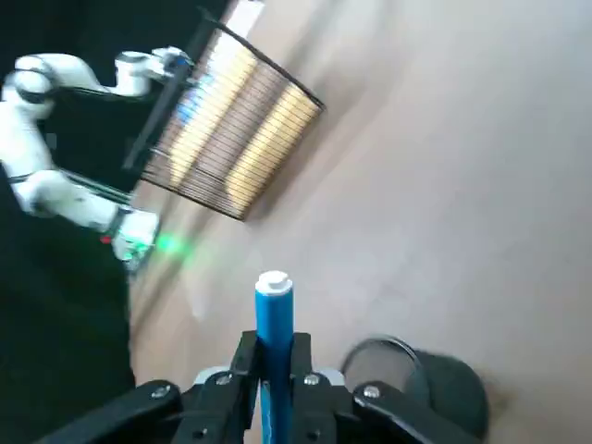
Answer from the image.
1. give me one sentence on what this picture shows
A gripper holds a blue marker-like object over a pale tabletop, with a wire basket, a dark cup-like object and a white robot arm against a black backdrop.
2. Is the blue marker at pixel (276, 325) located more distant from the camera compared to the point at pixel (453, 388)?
no
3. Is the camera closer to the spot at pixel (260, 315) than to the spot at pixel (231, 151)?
yes
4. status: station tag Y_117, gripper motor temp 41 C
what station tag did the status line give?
The station tag is Y_117.
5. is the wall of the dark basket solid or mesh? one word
Mesh
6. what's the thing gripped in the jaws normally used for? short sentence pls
It looks like a marker, which is normally used for writing or drawing.
